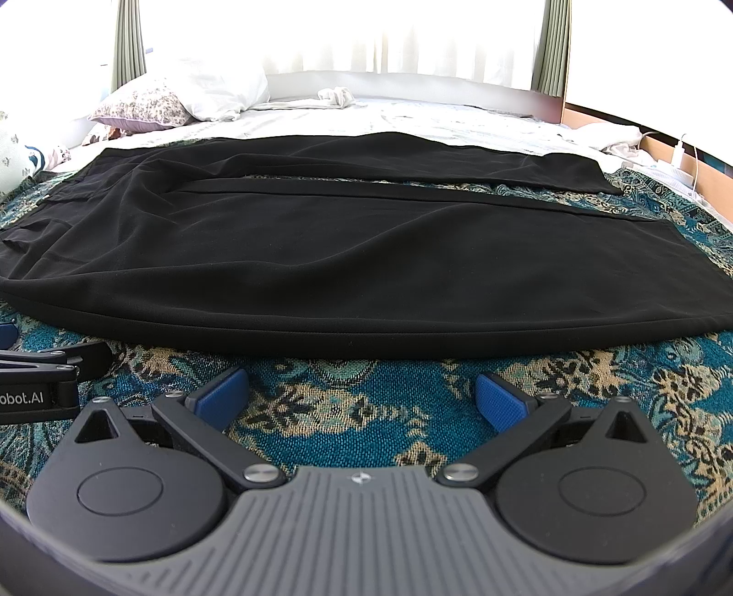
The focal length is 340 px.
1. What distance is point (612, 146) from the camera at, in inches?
29.2 in
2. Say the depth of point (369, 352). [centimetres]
15.3 cm
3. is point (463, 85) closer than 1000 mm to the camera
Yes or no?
No
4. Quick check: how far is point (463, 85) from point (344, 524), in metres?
1.794 m
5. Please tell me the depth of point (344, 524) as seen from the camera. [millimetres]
44 mm
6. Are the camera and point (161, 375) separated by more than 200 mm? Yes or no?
No
